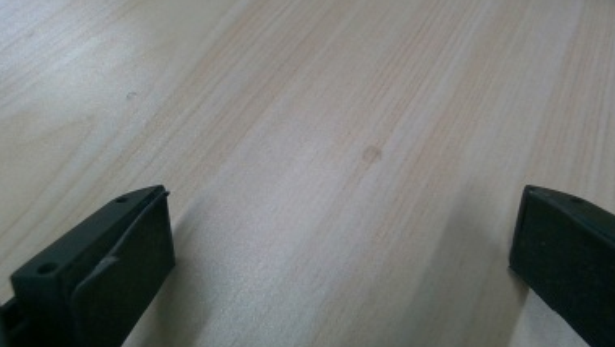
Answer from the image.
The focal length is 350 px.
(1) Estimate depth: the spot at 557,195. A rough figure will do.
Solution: 0.08 metres
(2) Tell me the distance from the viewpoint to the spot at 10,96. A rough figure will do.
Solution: 0.12 metres
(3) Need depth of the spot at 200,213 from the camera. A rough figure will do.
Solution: 0.10 metres
